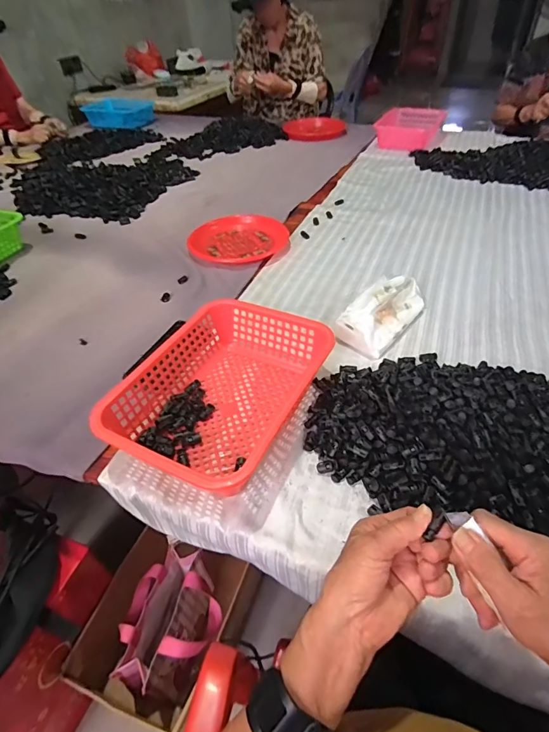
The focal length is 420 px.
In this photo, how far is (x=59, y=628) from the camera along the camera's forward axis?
62.5 cm

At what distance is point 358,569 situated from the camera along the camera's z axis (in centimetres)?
30.4

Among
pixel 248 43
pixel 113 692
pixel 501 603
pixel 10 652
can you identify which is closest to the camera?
pixel 501 603

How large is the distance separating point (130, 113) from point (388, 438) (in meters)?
1.831

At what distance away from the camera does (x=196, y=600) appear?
0.797m

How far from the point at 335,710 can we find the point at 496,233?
956 mm

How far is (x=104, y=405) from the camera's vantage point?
513 millimetres

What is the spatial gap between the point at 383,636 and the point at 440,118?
1.606 meters

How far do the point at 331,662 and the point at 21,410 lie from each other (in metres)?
0.542

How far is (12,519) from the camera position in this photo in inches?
27.53

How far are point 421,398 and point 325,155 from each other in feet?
3.608

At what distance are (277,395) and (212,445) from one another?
0.124 meters

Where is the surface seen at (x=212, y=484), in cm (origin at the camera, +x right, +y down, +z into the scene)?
(-6.6, 12.7, 44.4)

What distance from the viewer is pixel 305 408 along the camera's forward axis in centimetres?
58.6

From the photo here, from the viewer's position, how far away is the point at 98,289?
2.682 feet

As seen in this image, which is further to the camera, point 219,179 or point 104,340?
point 219,179

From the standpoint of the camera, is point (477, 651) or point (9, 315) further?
point (9, 315)

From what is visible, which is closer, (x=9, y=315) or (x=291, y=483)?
(x=291, y=483)

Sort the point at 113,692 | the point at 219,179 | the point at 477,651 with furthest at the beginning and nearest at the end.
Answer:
the point at 219,179 > the point at 113,692 > the point at 477,651

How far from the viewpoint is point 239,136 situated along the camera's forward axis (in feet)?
4.943

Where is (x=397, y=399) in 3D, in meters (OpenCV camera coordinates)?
(0.163, 0.045, 0.549)

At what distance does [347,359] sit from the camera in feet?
2.163

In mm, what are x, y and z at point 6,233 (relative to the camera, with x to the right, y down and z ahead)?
(-600, -298, 934)
